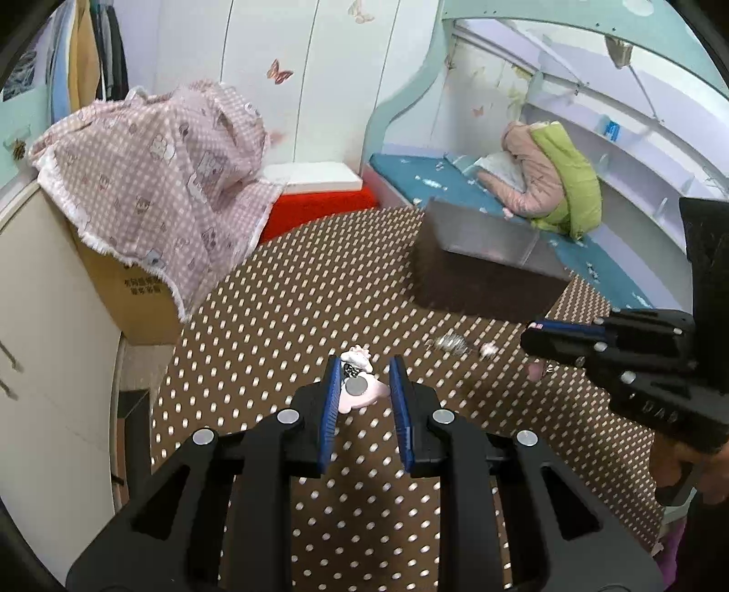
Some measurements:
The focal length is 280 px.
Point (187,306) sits 0.694 m from the camera.
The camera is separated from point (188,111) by 0.493 m.
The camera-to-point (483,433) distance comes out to 0.068 m.
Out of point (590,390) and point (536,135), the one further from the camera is point (536,135).
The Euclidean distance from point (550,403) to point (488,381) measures 0.068 m.
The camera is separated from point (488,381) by 0.203 m.
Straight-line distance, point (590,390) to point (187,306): 0.894 m.
